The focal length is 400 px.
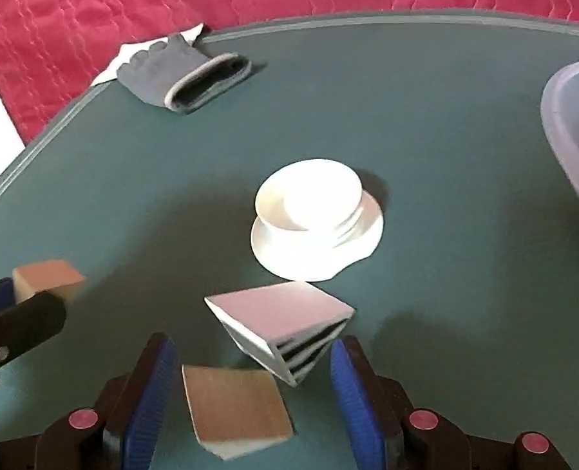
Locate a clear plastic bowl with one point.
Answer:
(572,112)

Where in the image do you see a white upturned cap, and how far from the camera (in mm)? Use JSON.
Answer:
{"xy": [314, 216], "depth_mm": 171}

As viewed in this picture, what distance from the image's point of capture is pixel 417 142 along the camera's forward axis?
22.4 centimetres

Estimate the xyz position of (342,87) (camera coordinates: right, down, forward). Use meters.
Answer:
(0.042, -0.112, 0.287)

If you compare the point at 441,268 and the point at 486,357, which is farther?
the point at 441,268

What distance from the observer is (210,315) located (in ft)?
0.566

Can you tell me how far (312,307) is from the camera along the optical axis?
0.148 meters

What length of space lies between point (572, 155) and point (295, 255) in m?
0.136

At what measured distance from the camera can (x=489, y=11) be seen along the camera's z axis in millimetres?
354

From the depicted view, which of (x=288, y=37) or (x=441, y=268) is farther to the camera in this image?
(x=288, y=37)

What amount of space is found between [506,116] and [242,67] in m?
0.226

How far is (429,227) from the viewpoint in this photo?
0.180 m

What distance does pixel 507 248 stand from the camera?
6.36 inches

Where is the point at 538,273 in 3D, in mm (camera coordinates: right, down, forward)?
(110, 16, 148)

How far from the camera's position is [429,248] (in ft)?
0.564

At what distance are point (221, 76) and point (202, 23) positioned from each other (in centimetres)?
20.6

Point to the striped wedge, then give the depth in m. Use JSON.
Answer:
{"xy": [282, 328], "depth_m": 0.130}

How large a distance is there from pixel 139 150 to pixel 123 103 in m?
0.123

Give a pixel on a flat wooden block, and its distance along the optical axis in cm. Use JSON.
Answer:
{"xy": [237, 412], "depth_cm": 12.7}

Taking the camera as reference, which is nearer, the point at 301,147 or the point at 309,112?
the point at 301,147

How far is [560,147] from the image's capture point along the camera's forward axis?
15.0 centimetres
